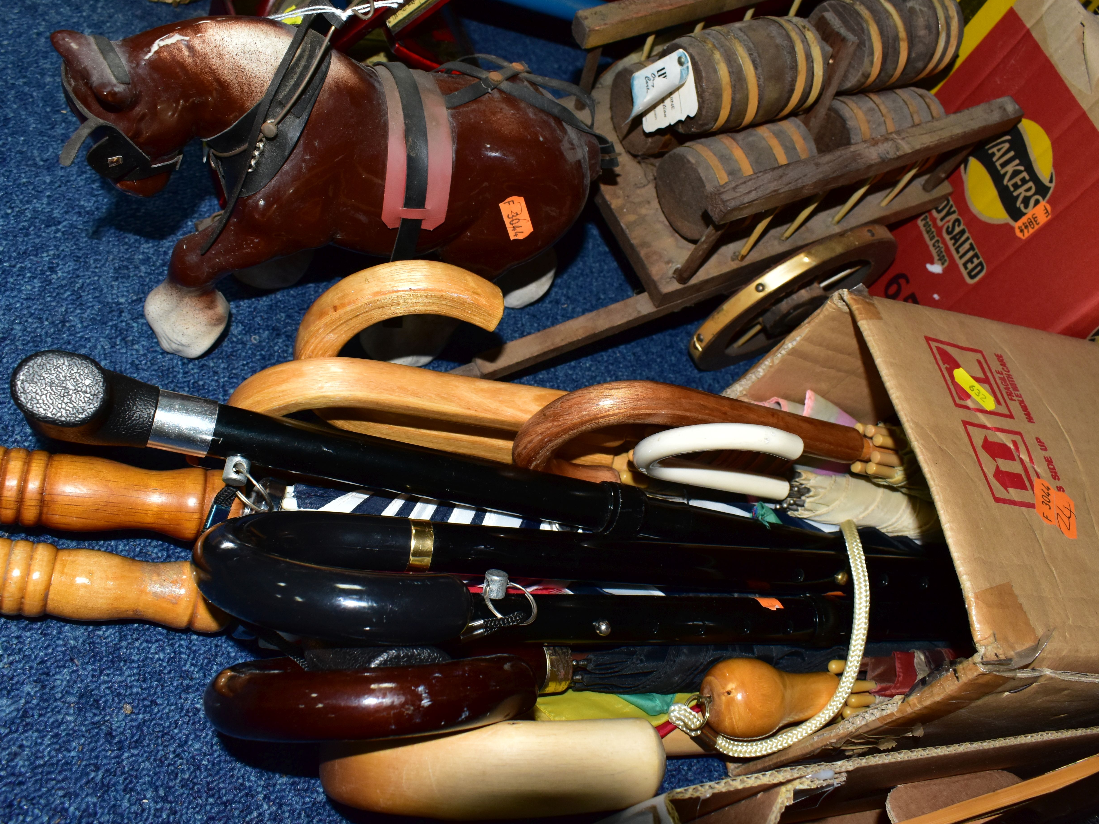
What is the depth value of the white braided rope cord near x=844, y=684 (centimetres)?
42.3 centimetres
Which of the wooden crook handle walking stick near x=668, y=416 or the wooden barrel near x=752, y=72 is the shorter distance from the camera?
the wooden crook handle walking stick
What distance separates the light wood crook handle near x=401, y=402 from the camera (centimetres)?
39.9 centimetres
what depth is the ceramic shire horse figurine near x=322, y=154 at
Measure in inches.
19.1 inches
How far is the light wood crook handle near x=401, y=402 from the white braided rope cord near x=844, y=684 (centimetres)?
22.4 centimetres
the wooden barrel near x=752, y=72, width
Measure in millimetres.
62 millimetres
